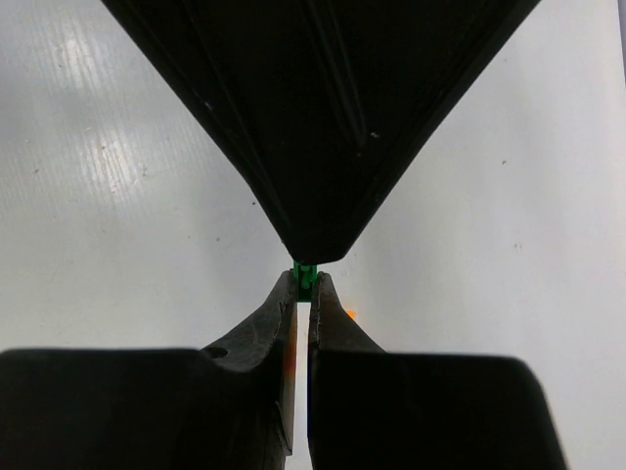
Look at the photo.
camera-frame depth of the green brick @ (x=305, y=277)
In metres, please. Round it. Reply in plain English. It's roughly 0.13m from the lens.
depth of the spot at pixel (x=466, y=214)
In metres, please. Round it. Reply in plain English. It's roughly 0.36m from the lens.
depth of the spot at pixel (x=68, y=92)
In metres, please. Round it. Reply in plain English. It's roughly 0.28m from the lens.
